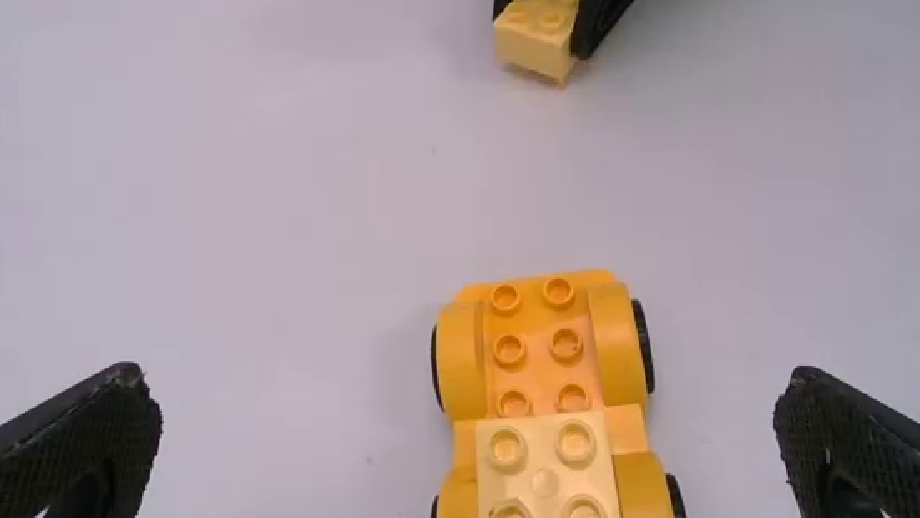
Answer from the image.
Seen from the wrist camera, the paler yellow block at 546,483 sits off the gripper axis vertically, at 5.7 centimetres down.
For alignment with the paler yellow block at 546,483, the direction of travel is right.
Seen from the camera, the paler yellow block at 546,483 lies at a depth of 14.7 centimetres.
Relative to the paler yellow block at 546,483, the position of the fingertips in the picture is higher.
